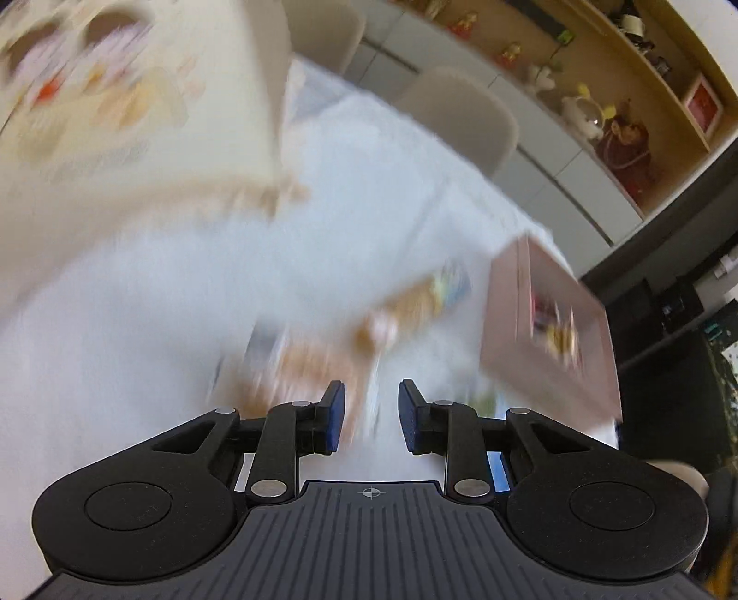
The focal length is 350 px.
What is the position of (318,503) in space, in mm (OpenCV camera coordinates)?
(-10, 38, 58)

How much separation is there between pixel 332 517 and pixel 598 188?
147.2 centimetres

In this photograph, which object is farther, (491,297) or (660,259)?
(660,259)

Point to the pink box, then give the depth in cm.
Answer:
[553, 332], 40.6 cm

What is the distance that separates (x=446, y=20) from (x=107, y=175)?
1.479 meters

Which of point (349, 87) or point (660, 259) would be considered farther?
point (660, 259)

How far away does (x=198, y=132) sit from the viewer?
0.747 feet

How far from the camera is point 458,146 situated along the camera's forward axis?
949 millimetres

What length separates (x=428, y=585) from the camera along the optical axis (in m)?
0.039

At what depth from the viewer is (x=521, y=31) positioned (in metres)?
0.989

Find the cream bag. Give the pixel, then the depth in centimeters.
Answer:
(115, 115), 17.0 centimeters

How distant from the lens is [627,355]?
1.847 m

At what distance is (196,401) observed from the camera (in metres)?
0.186

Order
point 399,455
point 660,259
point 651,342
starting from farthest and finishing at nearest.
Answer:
point 660,259, point 651,342, point 399,455

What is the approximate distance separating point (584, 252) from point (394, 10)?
1.256m

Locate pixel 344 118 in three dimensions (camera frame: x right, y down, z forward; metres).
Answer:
(-0.036, -0.279, 0.467)

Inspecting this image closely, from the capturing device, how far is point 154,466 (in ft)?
0.199

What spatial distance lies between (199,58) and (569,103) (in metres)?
1.445

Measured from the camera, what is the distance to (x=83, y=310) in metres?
0.168
